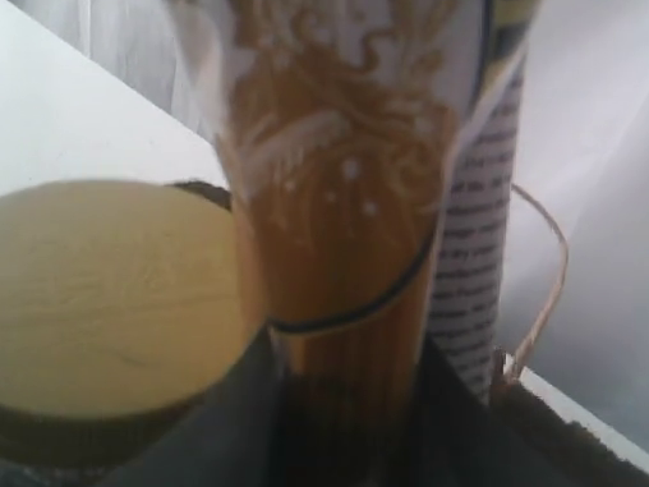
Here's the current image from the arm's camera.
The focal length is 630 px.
Of pixel (601, 164) and pixel (36, 417), the one sitting further away is pixel (601, 164).
The distance between the lens and pixel (201, 324) is 16 cm.
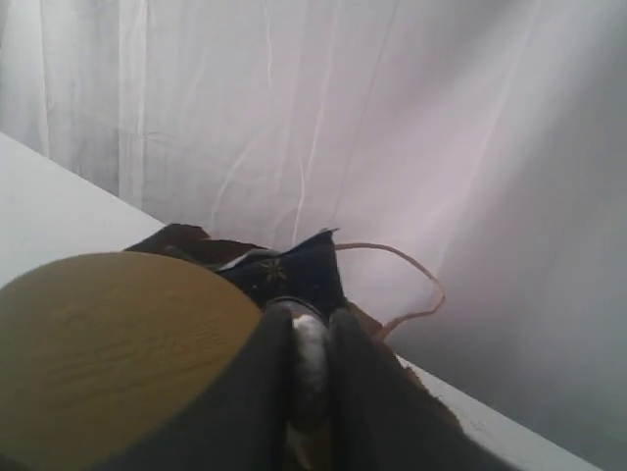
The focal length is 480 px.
Of pixel (543, 114) and pixel (155, 119), the one sitting further away is pixel (155, 119).
The distance between the lens and pixel (483, 374) is 63 cm.
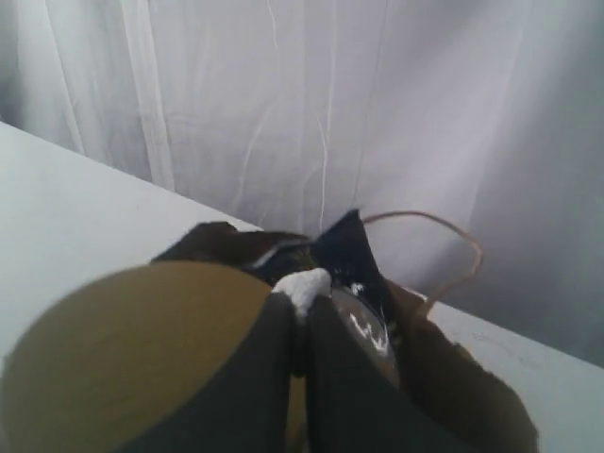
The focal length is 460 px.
Of pixel (75, 131) and pixel (299, 110), the one sitting further away is pixel (75, 131).
The distance between the lens and pixel (132, 305) is 16 cm.
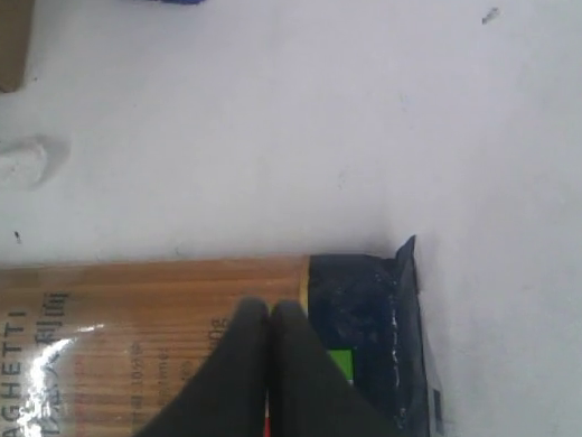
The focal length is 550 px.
Of pixel (516, 166) and pixel (253, 351), the one sitting further away is pixel (516, 166).
The distance between the lens and pixel (181, 428) is 7 cm.
